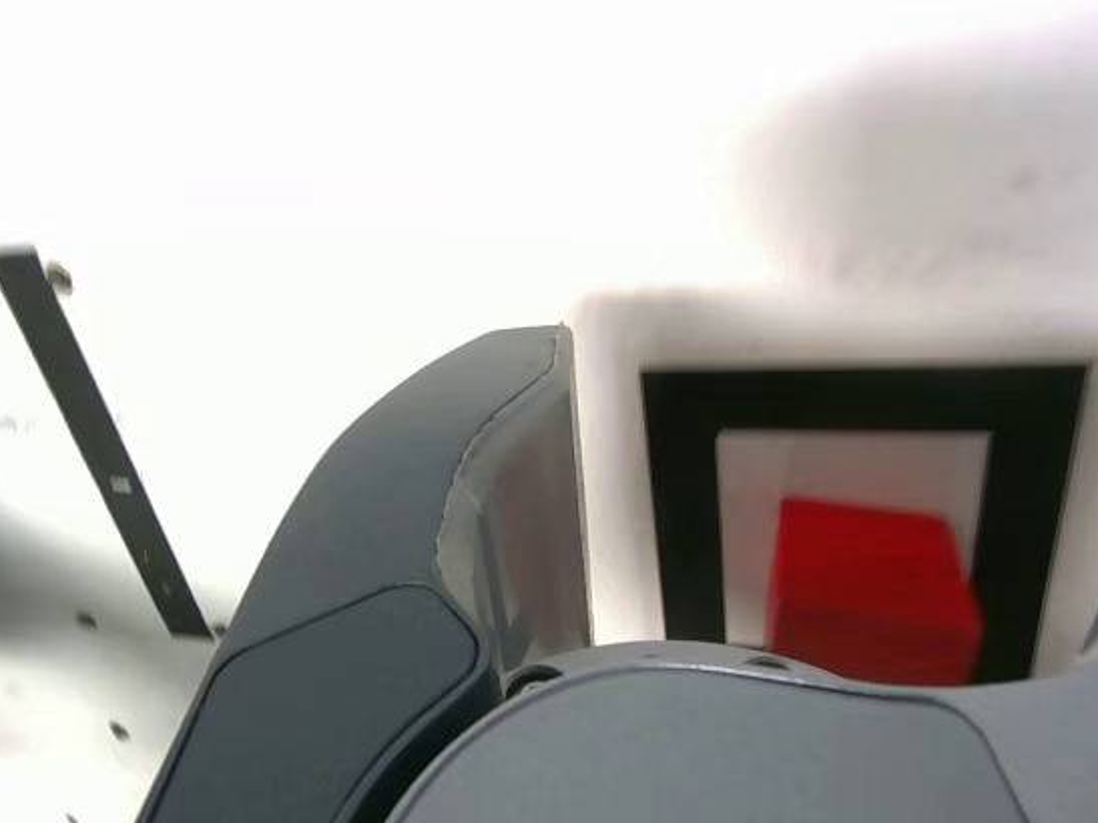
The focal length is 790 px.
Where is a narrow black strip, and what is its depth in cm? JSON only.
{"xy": [99, 442], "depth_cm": 25.4}
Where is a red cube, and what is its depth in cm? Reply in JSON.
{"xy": [872, 589], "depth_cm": 17.0}
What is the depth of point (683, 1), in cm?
15.2
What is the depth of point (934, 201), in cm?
15.8
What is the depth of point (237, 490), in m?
0.25
